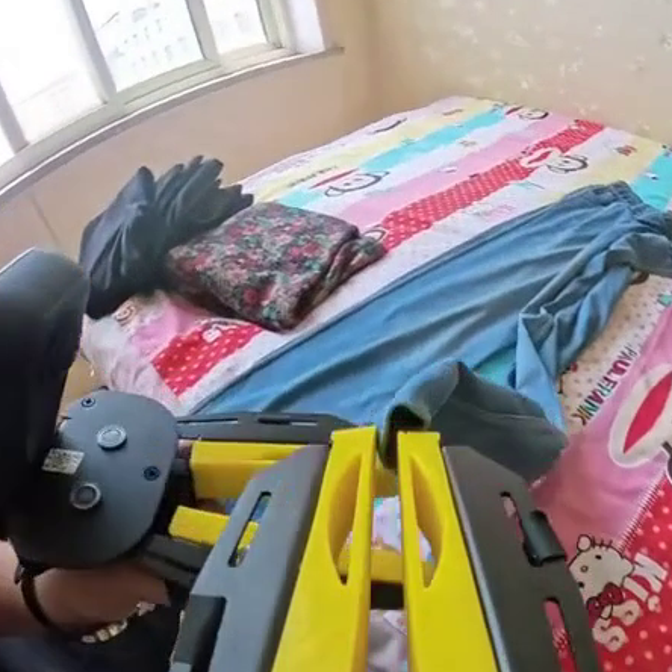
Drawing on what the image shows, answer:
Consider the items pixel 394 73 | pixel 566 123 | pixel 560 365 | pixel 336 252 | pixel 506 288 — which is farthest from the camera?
pixel 394 73

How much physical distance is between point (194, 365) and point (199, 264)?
192mm

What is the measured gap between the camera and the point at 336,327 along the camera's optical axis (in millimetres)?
622

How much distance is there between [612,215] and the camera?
2.435 ft

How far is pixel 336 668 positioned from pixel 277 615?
0.01 meters

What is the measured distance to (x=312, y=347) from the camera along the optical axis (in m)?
0.60

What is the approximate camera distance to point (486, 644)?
0.174 feet

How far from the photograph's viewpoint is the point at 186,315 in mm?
728

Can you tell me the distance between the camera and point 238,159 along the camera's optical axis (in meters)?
1.59

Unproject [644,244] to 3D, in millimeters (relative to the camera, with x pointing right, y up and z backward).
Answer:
(525, 192, -627)

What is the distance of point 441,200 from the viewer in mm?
907

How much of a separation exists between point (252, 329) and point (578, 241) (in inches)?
22.92

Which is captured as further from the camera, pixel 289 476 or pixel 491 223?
pixel 491 223

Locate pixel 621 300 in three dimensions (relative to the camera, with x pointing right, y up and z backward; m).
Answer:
(0.445, 0.079, -0.586)

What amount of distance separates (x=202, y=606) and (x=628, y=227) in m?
0.85

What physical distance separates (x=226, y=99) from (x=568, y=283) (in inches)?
54.96

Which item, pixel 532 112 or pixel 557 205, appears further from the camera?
pixel 532 112

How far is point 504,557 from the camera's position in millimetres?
68

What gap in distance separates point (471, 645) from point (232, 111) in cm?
174.5

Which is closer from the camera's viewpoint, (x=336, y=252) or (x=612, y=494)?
(x=612, y=494)

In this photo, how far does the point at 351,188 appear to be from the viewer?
104.4 centimetres

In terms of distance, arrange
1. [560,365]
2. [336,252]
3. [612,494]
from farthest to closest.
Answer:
[336,252] > [560,365] > [612,494]

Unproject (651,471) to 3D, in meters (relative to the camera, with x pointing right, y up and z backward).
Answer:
(0.351, -0.132, -0.370)
